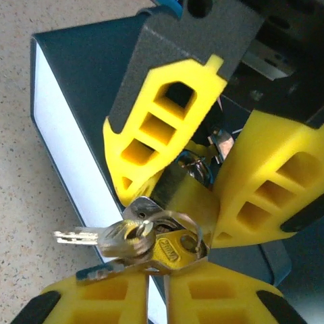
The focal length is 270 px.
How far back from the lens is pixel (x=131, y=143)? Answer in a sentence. Pixel (x=131, y=143) lies at roughly 90 millimetres from the camera.
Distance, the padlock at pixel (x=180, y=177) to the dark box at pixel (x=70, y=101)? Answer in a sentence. The distance separating the padlock at pixel (x=180, y=177) and the dark box at pixel (x=70, y=101) is roughly 60 millimetres.
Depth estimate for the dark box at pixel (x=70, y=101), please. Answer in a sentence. Relative to the camera, the dark box at pixel (x=70, y=101) sits at a depth of 115 millimetres.
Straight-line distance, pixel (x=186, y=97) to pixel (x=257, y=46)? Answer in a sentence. The straight-line distance between pixel (x=186, y=97) and pixel (x=257, y=46) is 42 millimetres.
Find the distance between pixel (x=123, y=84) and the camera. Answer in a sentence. The range from the camera to pixel (x=123, y=84) is 74 millimetres.
